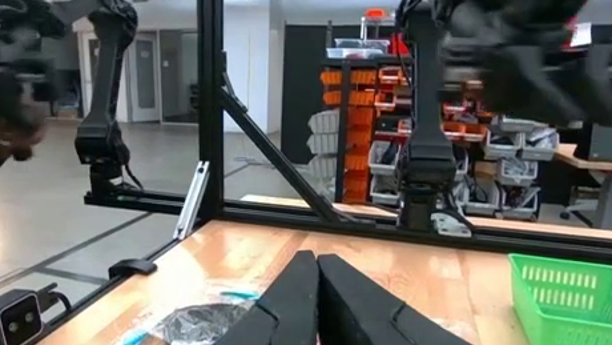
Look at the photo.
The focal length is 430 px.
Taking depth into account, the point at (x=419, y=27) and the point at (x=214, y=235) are 0.477 metres apart.
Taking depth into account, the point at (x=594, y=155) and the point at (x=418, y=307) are 1.875 metres apart.
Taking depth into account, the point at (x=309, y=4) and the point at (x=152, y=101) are 2.080 metres apart.
